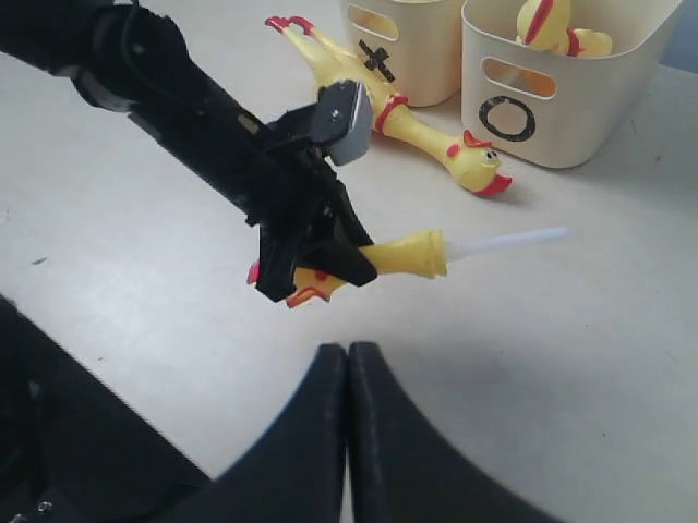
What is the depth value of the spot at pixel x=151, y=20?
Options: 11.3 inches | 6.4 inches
11.3 inches
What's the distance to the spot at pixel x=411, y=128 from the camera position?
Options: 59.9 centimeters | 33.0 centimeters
59.9 centimeters
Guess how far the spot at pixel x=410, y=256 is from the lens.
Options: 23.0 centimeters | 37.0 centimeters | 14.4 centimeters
37.0 centimeters
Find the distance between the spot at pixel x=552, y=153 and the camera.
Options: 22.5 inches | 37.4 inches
22.5 inches
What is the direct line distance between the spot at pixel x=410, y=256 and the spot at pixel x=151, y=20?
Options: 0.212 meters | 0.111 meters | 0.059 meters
0.212 meters
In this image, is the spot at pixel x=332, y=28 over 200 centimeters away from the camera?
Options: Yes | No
No
